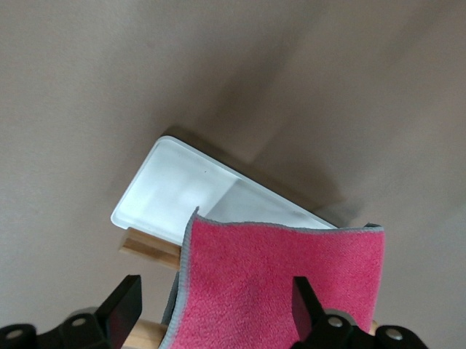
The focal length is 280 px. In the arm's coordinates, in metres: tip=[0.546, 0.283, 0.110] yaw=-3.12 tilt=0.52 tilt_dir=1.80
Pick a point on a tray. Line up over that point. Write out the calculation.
Tray: at (182, 191)
Going straight down, the gripper lands at: (216, 275)
Error right in the picture ≈ -0.025 m
Error up in the picture ≈ -0.014 m (measured in the arm's xy plane; from this camera angle, the point appears above the landing spot)
Picture right, in the arm's axes = (cos(yaw), sin(yaw)) = (cos(-3.12), sin(-3.12)) = (-1.000, -0.022)
Picture up, in the arm's axes = (-sin(yaw), cos(yaw)) = (0.022, -1.000)
Move = error right × picture right + error up × picture up = -0.025 × (-1.000, -0.022) + (-0.014) × (0.022, -1.000) = (0.025, 0.015) m
Goal = tip + move = (0.546, 0.283) + (0.025, 0.015) = (0.571, 0.298) m
Distance to move = √(0.025² + 0.015²) = 0.029 m
Lined up to begin with (within 0.02 m)? 0.029 ≥ 0.02, so no
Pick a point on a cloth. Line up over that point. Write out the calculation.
Cloth: at (285, 280)
Going straight down, the gripper lands at: (216, 275)
Error right in the picture ≈ 0.046 m
Error up in the picture ≈ -0.027 m
Picture right, in the arm's axes = (cos(yaw), sin(yaw)) = (cos(-3.12), sin(-3.12)) = (-1.000, -0.022)
Picture up, in the arm's axes = (-sin(yaw), cos(yaw)) = (0.022, -1.000)
Move = error right × picture right + error up × picture up = 0.046 × (-1.000, -0.022) + (-0.027) × (0.022, -1.000) = (-0.047, 0.026) m
Goal = tip + move = (0.546, 0.283) + (-0.047, 0.026) = (0.499, 0.309) m
Distance to move = √((-0.047)² + 0.026²) = 0.054 m
Lined up to begin with (within 0.02 m)? 0.054 ≥ 0.02, so no
